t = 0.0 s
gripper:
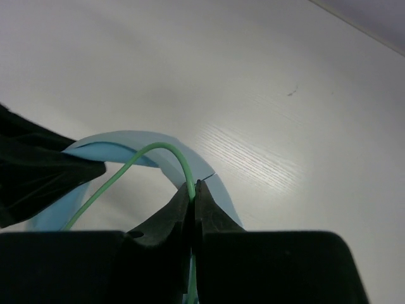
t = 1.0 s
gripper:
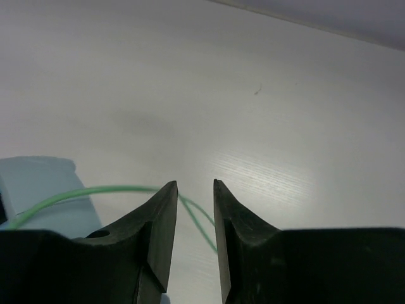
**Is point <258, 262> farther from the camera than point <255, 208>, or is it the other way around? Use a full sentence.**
Of the two, point <258, 262> and point <255, 208>, the farther is point <255, 208>.

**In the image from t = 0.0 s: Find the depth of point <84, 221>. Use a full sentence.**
The distance between the camera and point <84, 221> comes out to 15.1 in.

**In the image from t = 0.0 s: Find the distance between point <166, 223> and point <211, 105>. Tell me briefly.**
From point <166, 223> to point <211, 105> it is 14.3 in.

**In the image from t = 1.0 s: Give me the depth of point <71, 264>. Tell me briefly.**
Point <71, 264> sits 1.5 in from the camera.

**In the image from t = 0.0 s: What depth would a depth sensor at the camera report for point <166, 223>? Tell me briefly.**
Measured from the camera, point <166, 223> is 3.3 in away.

